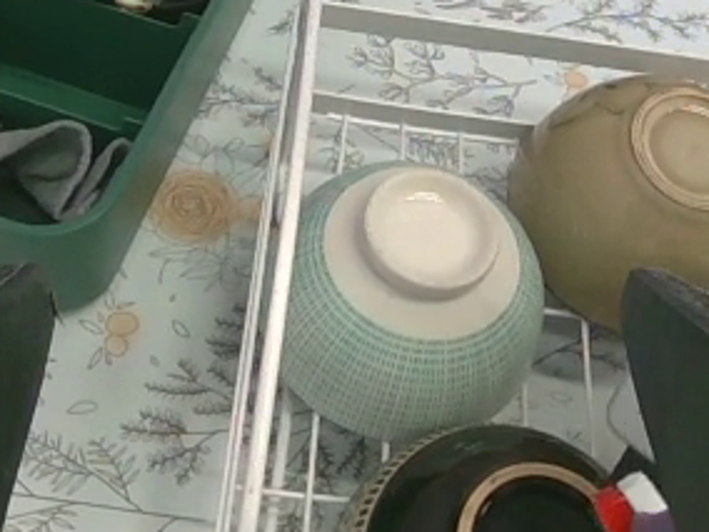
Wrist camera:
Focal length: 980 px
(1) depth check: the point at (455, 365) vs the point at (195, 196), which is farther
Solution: I think the point at (195, 196).
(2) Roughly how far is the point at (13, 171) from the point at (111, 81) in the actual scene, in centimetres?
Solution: It comes to 9.5 cm.
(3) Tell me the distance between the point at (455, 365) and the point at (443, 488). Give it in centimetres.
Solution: Straight line: 5.8 cm.
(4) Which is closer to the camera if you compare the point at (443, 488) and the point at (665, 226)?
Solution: The point at (443, 488) is in front.
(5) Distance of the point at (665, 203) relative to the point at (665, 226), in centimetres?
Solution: ~0.8 cm
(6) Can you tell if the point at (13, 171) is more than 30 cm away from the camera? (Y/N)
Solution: Y.
